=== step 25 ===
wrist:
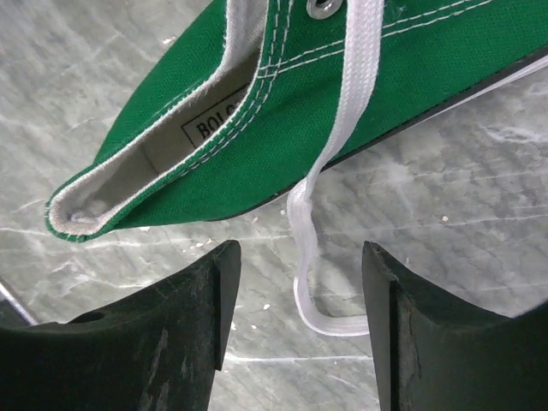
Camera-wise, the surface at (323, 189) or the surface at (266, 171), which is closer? surface at (266, 171)
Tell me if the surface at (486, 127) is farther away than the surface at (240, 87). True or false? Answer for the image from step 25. True.
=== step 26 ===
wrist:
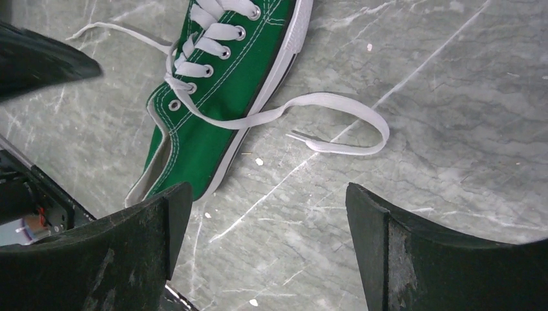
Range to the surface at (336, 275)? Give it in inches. 9.8
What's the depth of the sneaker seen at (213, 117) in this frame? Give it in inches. 8.6
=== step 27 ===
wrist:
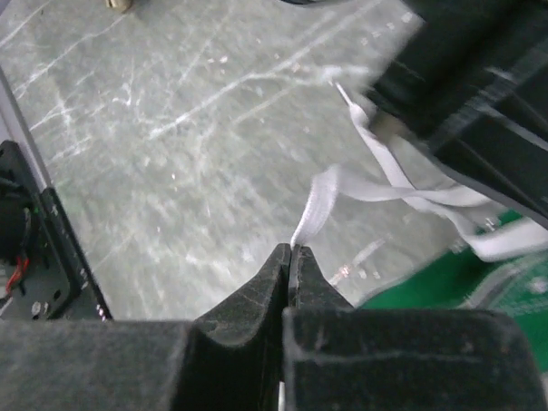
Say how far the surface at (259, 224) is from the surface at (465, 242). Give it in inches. 5.7
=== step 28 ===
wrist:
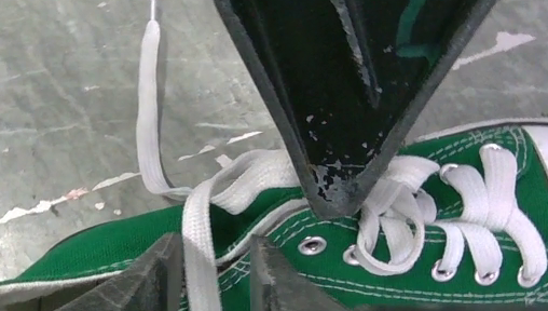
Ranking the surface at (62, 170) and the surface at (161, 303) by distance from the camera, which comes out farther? surface at (62, 170)
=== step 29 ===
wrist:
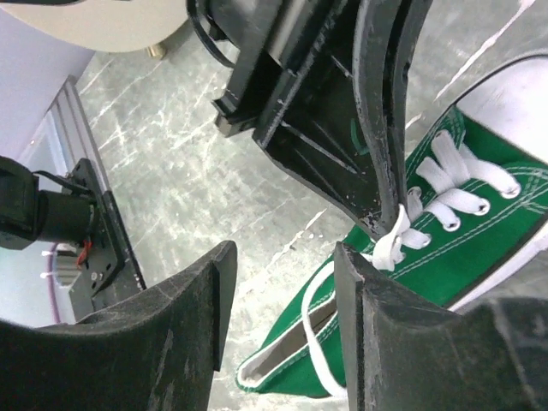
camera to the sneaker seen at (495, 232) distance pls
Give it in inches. 7.5
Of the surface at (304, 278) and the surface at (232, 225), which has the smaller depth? surface at (304, 278)
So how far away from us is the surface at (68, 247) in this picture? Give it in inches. 19.9
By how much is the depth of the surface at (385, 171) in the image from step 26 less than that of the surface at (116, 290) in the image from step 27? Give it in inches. 5.1
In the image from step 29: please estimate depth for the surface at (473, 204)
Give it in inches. 7.4
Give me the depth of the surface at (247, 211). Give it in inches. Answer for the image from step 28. 6.1
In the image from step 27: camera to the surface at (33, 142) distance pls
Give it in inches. 16.9
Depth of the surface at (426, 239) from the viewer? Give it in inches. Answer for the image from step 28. 6.3
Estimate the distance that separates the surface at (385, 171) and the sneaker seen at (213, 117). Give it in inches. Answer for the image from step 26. 5.4
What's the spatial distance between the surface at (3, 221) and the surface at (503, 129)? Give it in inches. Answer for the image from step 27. 15.9
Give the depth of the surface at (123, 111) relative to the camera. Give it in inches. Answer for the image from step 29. 20.6
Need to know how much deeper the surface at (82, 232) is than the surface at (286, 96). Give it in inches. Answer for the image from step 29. 12.6
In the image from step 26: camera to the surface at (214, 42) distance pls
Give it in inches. 7.5
